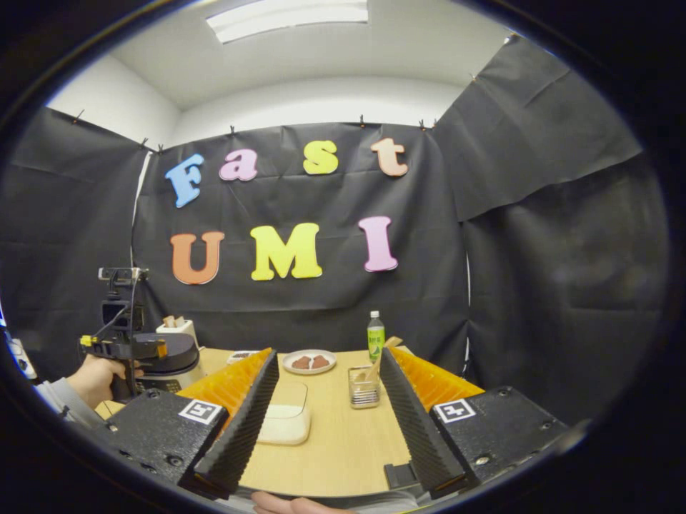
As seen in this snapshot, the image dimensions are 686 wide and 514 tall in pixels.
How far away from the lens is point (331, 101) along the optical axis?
1.388 metres

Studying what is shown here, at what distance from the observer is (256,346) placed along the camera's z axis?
3.309 feet

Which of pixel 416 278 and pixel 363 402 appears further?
pixel 416 278

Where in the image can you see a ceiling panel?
[286, 16]

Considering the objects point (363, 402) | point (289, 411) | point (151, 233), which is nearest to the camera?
point (289, 411)

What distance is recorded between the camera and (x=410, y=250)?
1.130 metres

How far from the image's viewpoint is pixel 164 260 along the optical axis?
0.951 m

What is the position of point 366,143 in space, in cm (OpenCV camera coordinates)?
(15.1, -74.9, 119.0)

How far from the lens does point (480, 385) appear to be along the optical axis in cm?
87.9

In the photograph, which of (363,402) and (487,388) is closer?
(363,402)

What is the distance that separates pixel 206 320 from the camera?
96.8cm

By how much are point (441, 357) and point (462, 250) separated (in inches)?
25.66

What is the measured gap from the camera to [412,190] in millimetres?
1142

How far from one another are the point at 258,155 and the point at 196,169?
389mm

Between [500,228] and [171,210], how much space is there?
1.661 m

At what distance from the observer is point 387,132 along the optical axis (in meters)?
1.195

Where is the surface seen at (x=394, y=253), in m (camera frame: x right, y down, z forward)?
(0.253, -0.022, 1.120)
